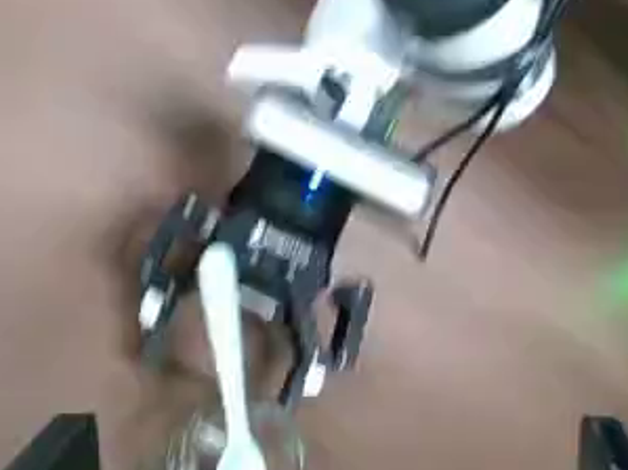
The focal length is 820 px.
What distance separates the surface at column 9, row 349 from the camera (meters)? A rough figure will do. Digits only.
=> 0.47
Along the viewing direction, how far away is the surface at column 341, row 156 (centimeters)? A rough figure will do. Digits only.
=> 47
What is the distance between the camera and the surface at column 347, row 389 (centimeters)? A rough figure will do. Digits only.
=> 59
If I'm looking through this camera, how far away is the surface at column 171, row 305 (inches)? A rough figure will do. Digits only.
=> 20
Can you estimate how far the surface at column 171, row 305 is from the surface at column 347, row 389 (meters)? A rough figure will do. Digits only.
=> 0.15
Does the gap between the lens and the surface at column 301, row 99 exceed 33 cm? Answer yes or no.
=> Yes
